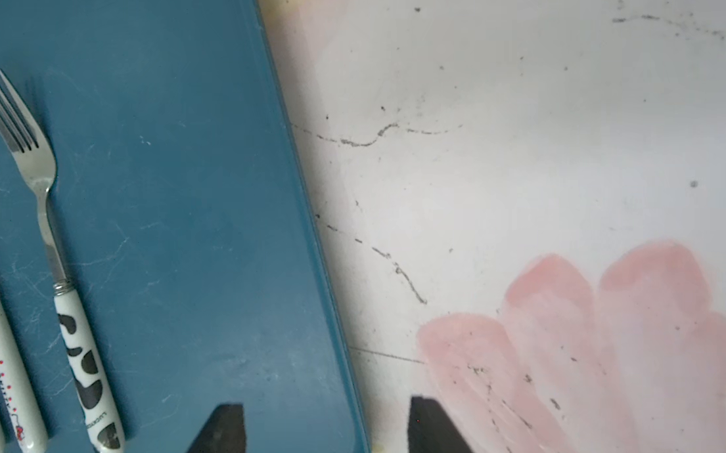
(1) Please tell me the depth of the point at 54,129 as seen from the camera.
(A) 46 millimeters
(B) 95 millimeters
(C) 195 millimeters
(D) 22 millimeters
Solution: (C) 195 millimeters
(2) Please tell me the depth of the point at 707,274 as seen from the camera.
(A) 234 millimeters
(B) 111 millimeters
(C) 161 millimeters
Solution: (C) 161 millimeters
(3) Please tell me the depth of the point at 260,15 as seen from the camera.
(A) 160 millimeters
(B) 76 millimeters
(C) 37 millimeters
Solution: (A) 160 millimeters
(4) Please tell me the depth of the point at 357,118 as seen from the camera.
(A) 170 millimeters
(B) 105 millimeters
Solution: (A) 170 millimeters
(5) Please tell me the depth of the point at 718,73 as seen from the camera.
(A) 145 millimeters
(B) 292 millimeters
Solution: (A) 145 millimeters
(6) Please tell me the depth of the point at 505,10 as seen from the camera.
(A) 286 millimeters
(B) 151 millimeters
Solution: (B) 151 millimeters
